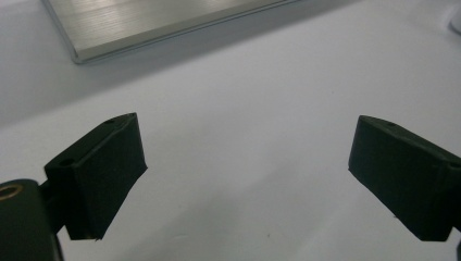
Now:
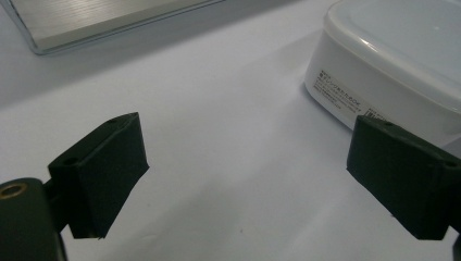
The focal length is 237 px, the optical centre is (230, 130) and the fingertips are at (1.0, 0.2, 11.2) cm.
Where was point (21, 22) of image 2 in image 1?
[65, 34]
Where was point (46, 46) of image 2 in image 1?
[85, 56]
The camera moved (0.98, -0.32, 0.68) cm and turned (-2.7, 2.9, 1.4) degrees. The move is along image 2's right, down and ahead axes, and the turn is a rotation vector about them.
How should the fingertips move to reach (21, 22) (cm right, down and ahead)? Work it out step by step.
Match in image 1: (65, 34)
Lens distortion: small
Without the rotation = (65, 34) rotated by (2.7, -2.9, -1.4) degrees = (40, 21)
Disparity in x = 40 - 21 = 19 px
Pixels from centre = 40 - 230 = -190 px
Depth = (focal length * move right - pixels from centre * move ahead) / disparity = (237 * 0.98 - (-190) * 0.68) / 19 = (232.26 - (-129.2)) / 19 = 361.46 / 19 = 19.0 cm
Right of the camera ≈ -16.9 cm
Down from the camera ≈ -8.8 cm
From the fingertips = (right, down, depth) - fingertips = (-16.9, -8.8, 19.0) - (1.0, 0.2, 11.2) = (-17.9, -9.0, 7.8) cm
Would the fingertips close on that exact spot? no
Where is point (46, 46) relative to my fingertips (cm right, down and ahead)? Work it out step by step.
Match in image 1: (85, 56)
Lens distortion: small, but the shift is too small to rely on once the turn is undone
Estimated depth ≈ 18.9 cm
Right of the camera ≈ -14.9 cm
Down from the camera ≈ -6.8 cm
From the fingertips = (right, down, depth) - fingertips = (-14.9, -6.8, 18.9) - (1.0, 0.2, 11.2) = (-15.9, -7.0, 7.7) cm
Would the fingertips close on that exact spot? no
